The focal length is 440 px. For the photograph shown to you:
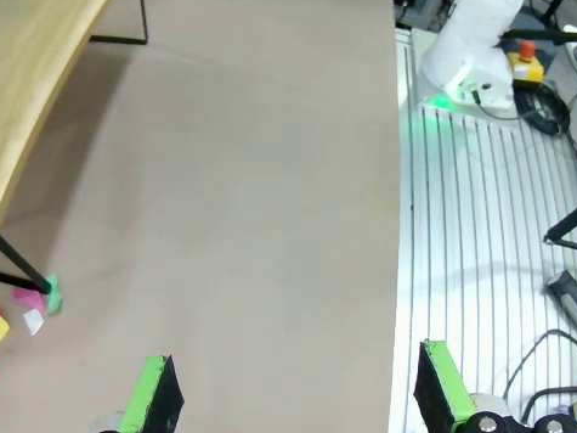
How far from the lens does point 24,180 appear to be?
0.500 m

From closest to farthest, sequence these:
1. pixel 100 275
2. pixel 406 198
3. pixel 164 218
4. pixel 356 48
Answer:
1. pixel 100 275
2. pixel 164 218
3. pixel 356 48
4. pixel 406 198

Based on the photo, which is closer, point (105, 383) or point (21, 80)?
point (21, 80)

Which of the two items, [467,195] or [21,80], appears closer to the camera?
[21,80]

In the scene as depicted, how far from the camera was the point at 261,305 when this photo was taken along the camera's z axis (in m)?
0.479

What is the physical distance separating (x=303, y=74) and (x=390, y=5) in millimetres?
291

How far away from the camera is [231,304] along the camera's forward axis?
47.3 centimetres

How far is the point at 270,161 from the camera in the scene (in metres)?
0.563

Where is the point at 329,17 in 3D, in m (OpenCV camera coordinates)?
(0.075, -0.346, 0.717)

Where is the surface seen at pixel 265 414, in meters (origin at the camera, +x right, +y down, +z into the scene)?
(-0.022, 0.205, 0.427)

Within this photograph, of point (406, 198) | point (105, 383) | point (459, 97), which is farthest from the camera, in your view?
point (459, 97)

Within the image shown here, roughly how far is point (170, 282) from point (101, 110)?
0.890 feet

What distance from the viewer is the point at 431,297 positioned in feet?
2.201

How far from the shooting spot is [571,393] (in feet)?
2.016

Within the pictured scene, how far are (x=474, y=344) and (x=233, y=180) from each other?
45.2 centimetres

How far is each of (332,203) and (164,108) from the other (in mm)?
261

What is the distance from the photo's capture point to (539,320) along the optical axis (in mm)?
678

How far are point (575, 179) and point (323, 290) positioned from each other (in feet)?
2.369

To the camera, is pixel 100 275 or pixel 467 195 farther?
pixel 467 195

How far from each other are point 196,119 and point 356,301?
314mm

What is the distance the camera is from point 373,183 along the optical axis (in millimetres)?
573

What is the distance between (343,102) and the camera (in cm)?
62.7

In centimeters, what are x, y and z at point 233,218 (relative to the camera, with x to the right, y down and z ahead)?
(-6.5, 0.2, 52.0)
